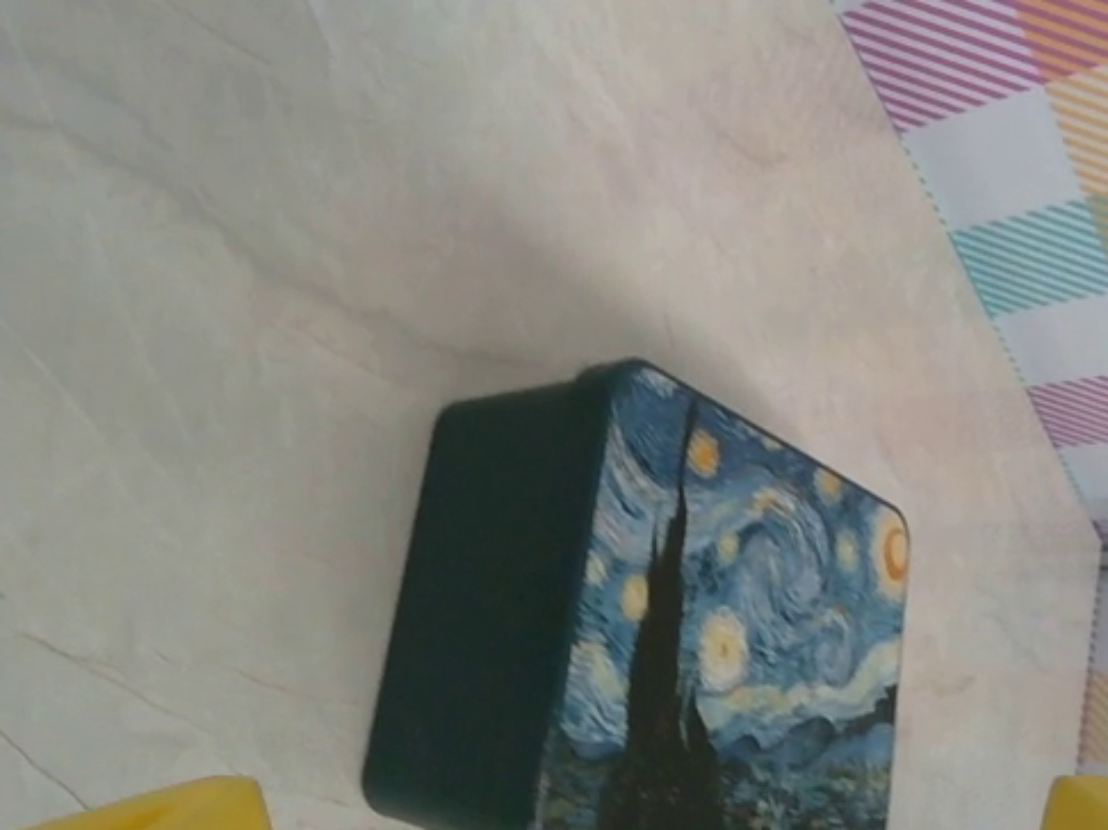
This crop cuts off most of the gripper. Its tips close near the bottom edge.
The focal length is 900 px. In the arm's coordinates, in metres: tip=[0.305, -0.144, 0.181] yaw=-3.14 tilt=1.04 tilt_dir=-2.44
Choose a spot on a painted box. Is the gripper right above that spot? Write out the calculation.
Painted box: at (644, 671)
Going straight down, the gripper lands at: (59, 716)
Gap right in the image ≈ 0.103 m
Gap up in the image ≈ 0.007 m
Image right, in the arm's axes = (cos(yaw), sin(yaw)) = (cos(-3.14), sin(-3.14)) = (-1.000, -0.002)
Image up, in the arm's axes = (-sin(yaw), cos(yaw)) = (0.002, -1.000)
Move = gap right × image right + gap up × image up = 0.103 × (-1.000, -0.002) + 0.007 × (0.002, -1.000) = (-0.103, -0.007) m
New position = tip + move = (0.305, -0.144) + (-0.103, -0.007) = (0.202, -0.151) m
Distance to move = √((-0.103)² + (-0.007)²) = 0.103 m
Lined up (within 0.02 m)? 0.103 ≥ 0.02, so no
